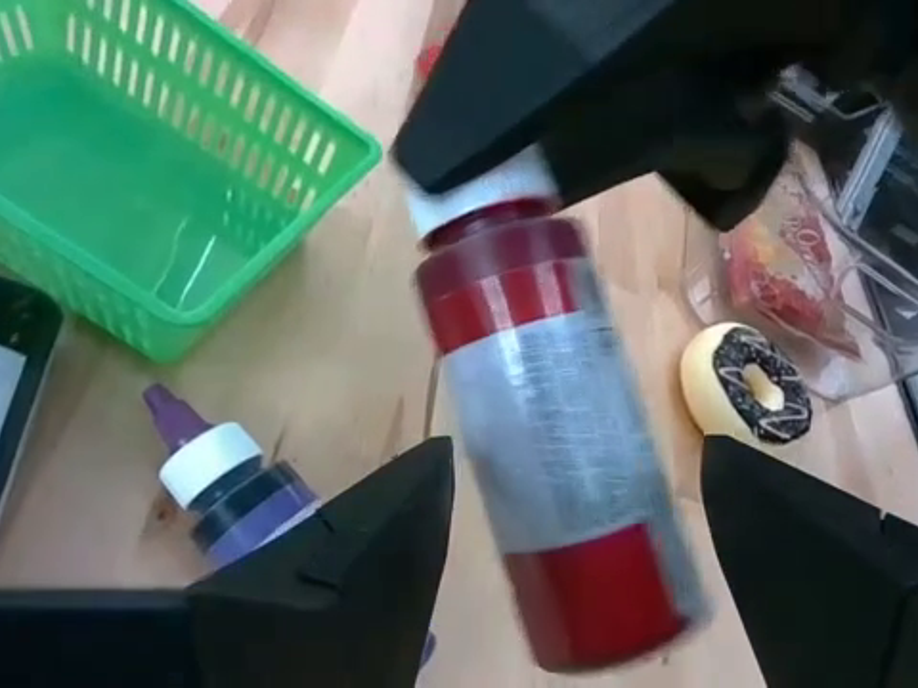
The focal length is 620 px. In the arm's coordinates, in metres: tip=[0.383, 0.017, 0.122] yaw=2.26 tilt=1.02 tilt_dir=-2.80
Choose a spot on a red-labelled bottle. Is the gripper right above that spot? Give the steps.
Red-labelled bottle: at (561, 450)
Going straight down, the gripper lands at: (582, 458)
Gap right in the picture ≈ -0.008 m
Gap up in the picture ≈ -0.001 m
Picture right, in the arm's axes = (cos(yaw), sin(yaw)) = (cos(2.26), sin(2.26)) = (-0.636, 0.772)
Picture up, in the arm's axes = (-sin(yaw), cos(yaw)) = (-0.772, -0.636)
Move = gap right * picture right + gap up * picture up = -0.008 * (-0.636, 0.772) + (-0.001) * (-0.772, -0.636) = (0.006, -0.006) m
Goal = tip + move = (0.383, 0.017) + (0.006, -0.006) = (0.389, 0.011) m
Length of the move = sqrt(0.006^2 + (-0.006)^2) = 0.008 m
Lined up (within 0.02 m)? 0.008 < 0.02, so yes
